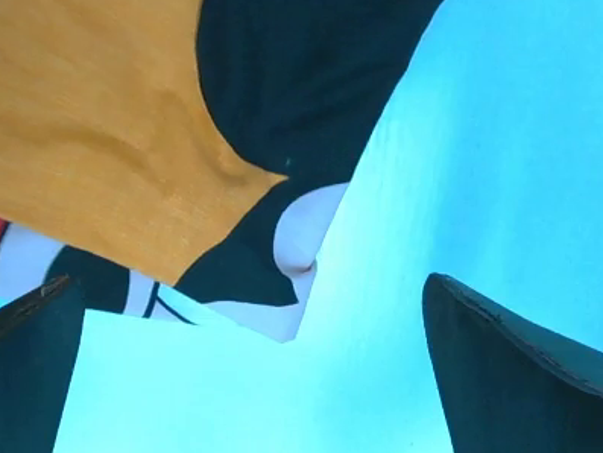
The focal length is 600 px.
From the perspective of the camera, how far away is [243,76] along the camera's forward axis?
0.26m

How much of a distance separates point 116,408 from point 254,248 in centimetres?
11.1

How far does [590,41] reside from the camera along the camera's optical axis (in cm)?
30.2

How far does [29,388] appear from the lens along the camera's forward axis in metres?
0.11

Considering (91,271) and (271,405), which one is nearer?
(91,271)

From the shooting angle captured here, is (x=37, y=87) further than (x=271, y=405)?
No

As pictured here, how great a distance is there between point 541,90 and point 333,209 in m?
0.12

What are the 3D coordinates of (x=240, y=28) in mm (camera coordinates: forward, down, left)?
(250, -85, 26)

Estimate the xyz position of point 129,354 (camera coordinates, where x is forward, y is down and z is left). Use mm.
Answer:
(292, 64, 86)

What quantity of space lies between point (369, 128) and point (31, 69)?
15.3cm

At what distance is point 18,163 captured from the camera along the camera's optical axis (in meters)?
0.24

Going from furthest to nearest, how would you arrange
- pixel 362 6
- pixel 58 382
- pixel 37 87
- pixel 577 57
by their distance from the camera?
pixel 577 57 > pixel 362 6 > pixel 37 87 > pixel 58 382

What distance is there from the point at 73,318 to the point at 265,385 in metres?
0.19

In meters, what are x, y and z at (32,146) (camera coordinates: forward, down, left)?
(0.245, -0.034, 0.116)

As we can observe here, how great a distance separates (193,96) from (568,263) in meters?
0.23

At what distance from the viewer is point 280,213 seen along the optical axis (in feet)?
0.94

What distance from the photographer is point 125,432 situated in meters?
0.31

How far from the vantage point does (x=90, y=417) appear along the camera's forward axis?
0.979 ft

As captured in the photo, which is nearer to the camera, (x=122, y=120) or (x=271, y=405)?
(x=122, y=120)

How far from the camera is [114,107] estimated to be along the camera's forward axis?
249 millimetres

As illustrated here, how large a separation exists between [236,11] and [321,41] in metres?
0.04

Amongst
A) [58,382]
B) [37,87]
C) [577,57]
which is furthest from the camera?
[577,57]

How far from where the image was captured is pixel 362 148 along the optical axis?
286 mm
